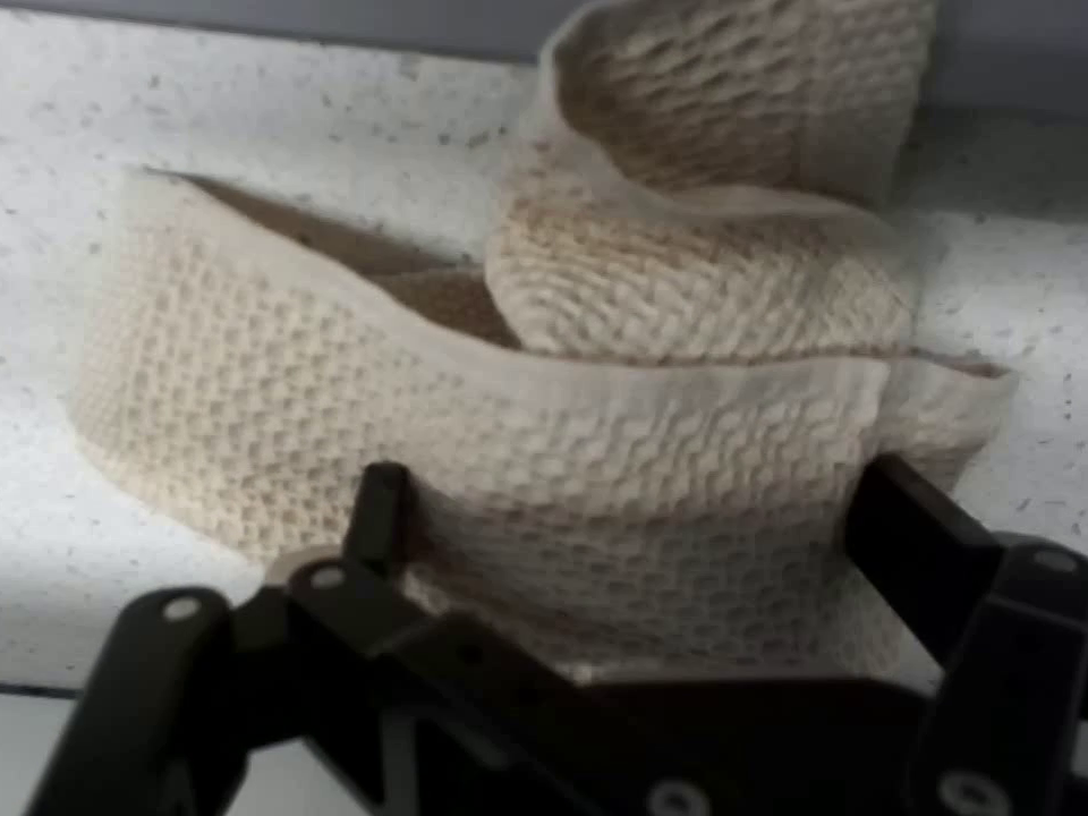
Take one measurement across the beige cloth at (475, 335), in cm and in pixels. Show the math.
True size ≈ 15.5 cm
Edges: (88, 335), (910, 335)
Apparent size = 910 - 88 = 822 px
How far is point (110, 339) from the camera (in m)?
0.165
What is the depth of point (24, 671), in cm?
28.2
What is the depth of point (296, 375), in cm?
15.3
